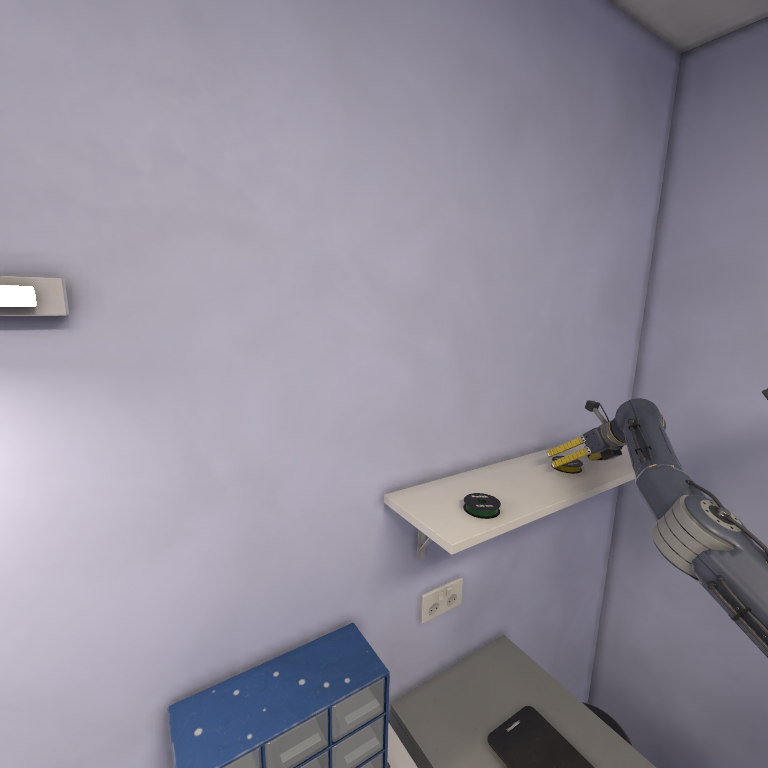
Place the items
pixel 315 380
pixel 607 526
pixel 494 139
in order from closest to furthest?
pixel 315 380
pixel 494 139
pixel 607 526

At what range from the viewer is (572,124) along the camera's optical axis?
3.603 feet

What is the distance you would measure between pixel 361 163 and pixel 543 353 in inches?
29.03

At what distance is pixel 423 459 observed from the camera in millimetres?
1023

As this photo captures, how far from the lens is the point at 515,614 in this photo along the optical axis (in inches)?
54.08

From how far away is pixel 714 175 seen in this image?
1268mm

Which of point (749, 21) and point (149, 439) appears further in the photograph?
point (749, 21)

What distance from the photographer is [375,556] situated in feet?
3.265

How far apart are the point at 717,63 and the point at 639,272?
24.44 inches

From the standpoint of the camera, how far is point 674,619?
1.481 metres

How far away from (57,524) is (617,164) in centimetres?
160.8

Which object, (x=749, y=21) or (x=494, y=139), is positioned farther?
(x=749, y=21)

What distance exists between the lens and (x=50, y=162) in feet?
1.826

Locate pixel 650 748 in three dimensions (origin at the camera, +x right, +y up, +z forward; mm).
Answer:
(1036, -1417, 1597)

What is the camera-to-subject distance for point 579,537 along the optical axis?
1.513 meters

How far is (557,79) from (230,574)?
1381 mm

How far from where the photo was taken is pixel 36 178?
0.552 meters

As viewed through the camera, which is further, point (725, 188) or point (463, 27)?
point (725, 188)

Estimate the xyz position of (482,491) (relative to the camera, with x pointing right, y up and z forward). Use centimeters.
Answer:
(23.9, -26.1, 99.5)

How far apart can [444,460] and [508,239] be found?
1.932ft

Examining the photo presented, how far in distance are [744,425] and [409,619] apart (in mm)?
1166

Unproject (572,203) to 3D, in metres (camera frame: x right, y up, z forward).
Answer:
(0.530, 0.508, 1.156)

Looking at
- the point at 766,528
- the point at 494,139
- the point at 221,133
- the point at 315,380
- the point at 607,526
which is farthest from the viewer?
the point at 607,526
